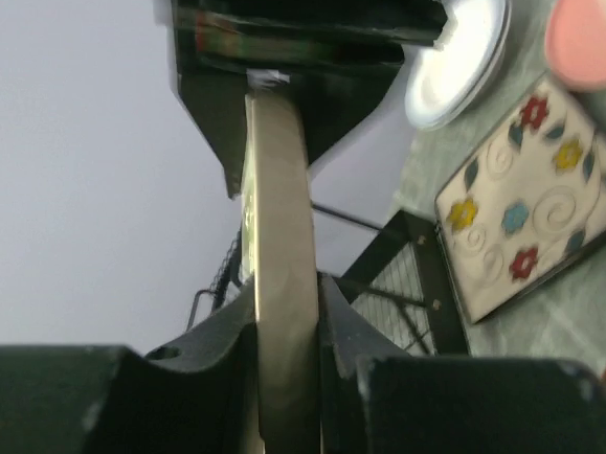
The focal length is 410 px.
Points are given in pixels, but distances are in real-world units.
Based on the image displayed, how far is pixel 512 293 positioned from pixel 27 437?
43.6 centimetres

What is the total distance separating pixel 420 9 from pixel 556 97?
15.15 inches

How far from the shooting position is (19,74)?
1.919 ft

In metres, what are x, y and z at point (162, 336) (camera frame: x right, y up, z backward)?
(-0.233, -0.182, -0.685)

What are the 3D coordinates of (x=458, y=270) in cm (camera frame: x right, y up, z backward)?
(18.5, -5.1, -48.0)

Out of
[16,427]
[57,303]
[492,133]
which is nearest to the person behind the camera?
[16,427]

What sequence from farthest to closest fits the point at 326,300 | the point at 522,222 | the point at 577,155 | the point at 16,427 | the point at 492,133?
the point at 492,133 → the point at 522,222 → the point at 577,155 → the point at 326,300 → the point at 16,427

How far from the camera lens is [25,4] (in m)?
0.574

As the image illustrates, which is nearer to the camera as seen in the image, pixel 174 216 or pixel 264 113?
pixel 264 113

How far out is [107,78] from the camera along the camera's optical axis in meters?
0.610

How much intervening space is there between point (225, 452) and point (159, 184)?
627 millimetres

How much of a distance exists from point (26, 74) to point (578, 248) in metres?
0.714

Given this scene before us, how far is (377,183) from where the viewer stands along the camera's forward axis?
0.729 meters

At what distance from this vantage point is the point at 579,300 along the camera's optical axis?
1.128 ft

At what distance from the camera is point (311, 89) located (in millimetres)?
128

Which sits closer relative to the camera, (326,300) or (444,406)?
(444,406)

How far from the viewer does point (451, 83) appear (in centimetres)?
61.0

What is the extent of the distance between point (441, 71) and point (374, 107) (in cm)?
57.7

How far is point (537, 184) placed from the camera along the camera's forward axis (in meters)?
0.416

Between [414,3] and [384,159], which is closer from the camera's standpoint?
[414,3]

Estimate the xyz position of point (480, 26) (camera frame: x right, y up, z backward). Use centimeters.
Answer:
(24.8, 28.0, -56.1)

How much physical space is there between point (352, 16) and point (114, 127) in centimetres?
60.1

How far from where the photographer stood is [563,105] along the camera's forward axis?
40.6 cm
